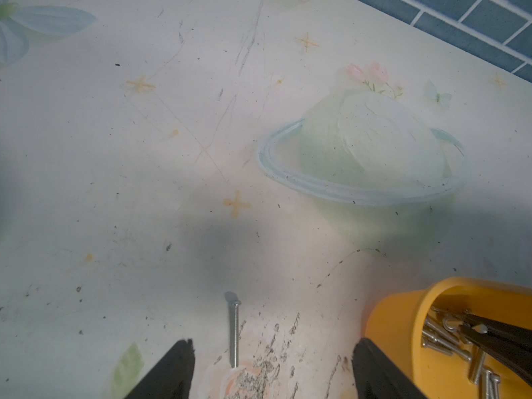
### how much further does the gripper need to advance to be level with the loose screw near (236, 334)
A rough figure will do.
Approximately 5 centimeters.

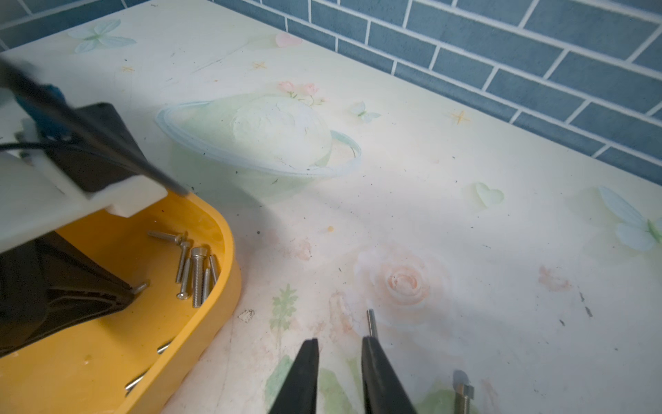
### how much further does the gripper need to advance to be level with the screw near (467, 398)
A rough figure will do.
Approximately 4 centimeters.

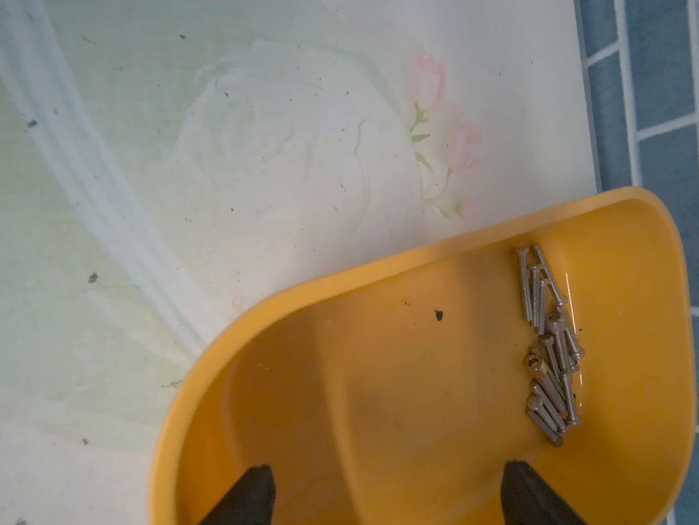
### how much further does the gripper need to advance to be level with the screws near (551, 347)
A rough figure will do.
Approximately 12 centimeters.

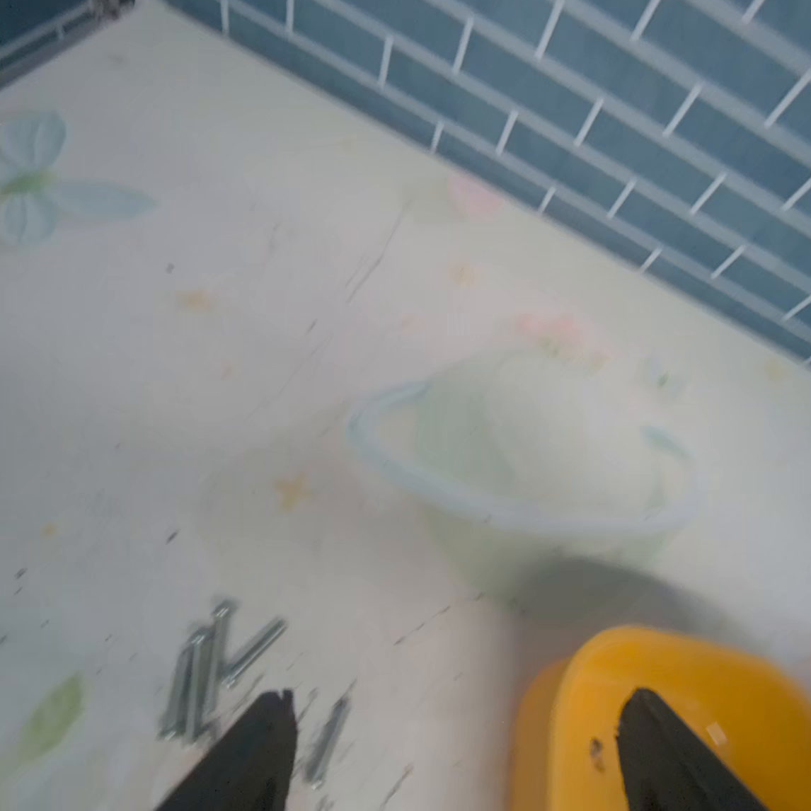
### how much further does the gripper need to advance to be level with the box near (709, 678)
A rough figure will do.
Approximately 11 centimeters.

